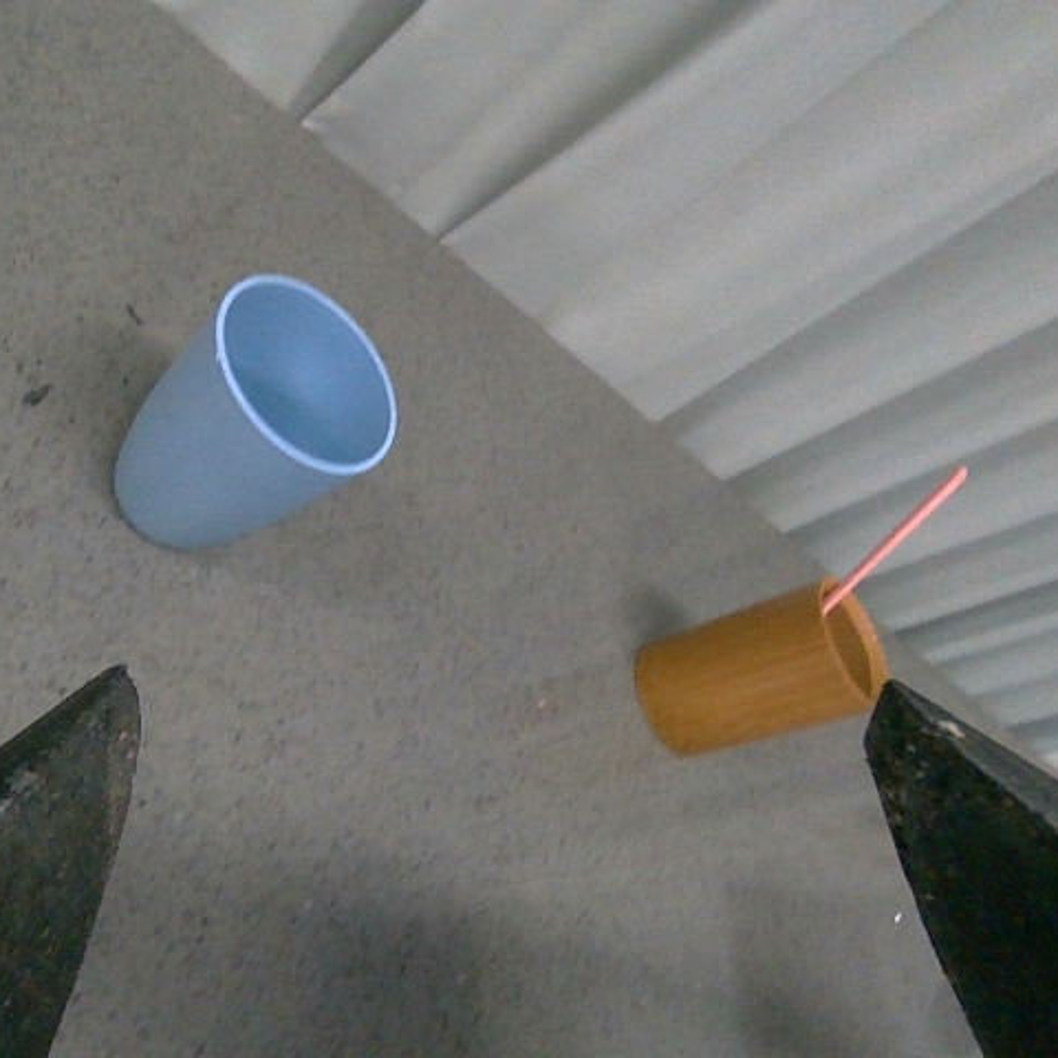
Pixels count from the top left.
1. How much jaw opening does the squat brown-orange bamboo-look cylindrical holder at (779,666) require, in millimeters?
74 millimeters wide.
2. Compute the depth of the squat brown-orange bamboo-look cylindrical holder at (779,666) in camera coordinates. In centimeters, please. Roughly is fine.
About 50 centimeters.
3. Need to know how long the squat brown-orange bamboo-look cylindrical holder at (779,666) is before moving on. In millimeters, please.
143 millimeters.
